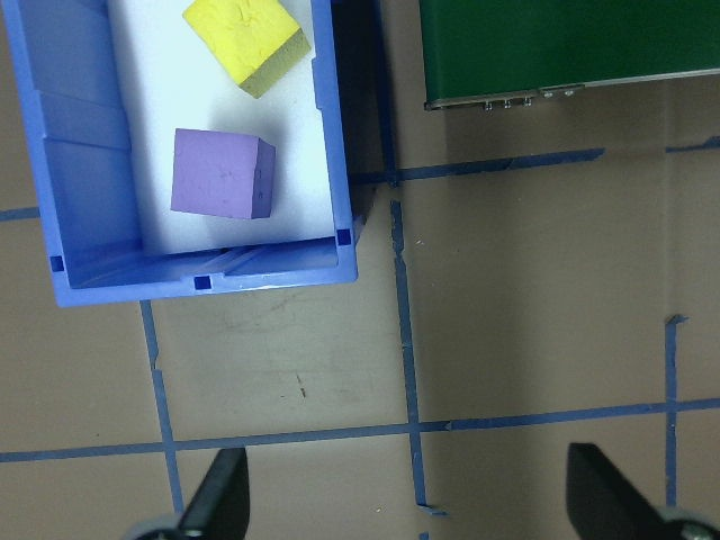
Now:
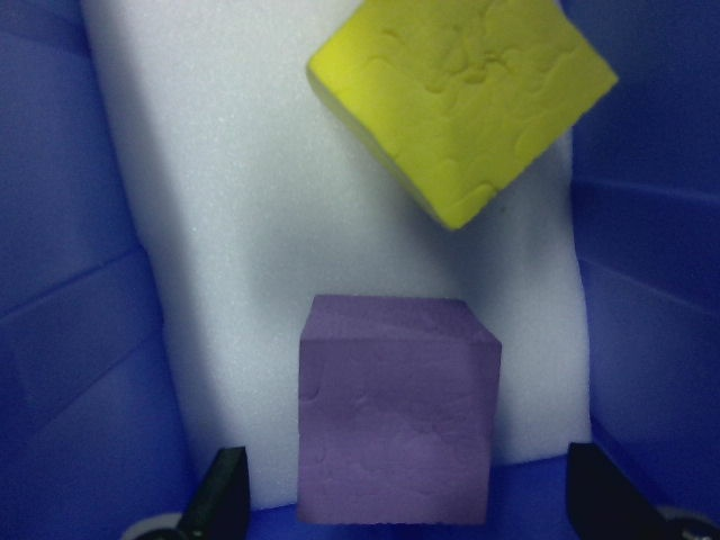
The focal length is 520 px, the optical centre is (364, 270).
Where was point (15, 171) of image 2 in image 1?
[71, 52]
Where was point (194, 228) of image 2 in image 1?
[148, 101]
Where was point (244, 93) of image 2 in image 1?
[175, 39]
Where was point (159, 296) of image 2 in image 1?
[129, 133]
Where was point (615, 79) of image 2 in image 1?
[296, 27]
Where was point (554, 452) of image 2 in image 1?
[320, 232]
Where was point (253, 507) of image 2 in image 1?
[167, 251]
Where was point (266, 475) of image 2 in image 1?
[174, 232]
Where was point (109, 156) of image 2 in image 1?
[112, 63]
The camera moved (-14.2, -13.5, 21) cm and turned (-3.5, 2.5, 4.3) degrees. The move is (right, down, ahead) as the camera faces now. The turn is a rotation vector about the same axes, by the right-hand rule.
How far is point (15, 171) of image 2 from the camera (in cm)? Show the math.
In image 1: (71, 52)
Lens distortion: small
Without the rotation = (71, 52) rotated by (3.5, -2.5, -4.3) degrees = (14, 32)
Shift in y = 32 - 171 = -139 px
Pixels from centre = 32 - 270 = -238 px
Depth = (focal length · move down - pixels from centre · move ahead) / shift = (520 · (-13.5) - (-238) · 21) / (-139) = (-7020 - (-4998)) / (-139) = -2022 / (-139) = 14.5 cm
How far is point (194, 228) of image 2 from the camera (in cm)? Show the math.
In image 1: (148, 101)
Lens distortion: small
Without the rotation = (148, 101) rotated by (3.5, -2.5, -4.3) degrees = (102, 80)
Shift in y = 80 - 228 = -148 px
Pixels from centre = 80 - 270 = -190 px
Depth = (focal length · move down - pixels from centre · move ahead) / shift = (520 · (-13.5) - (-190) · 21) / (-148) = (-7020 - (-3990)) / (-148) = -3030 / (-148) = 20.5 cm
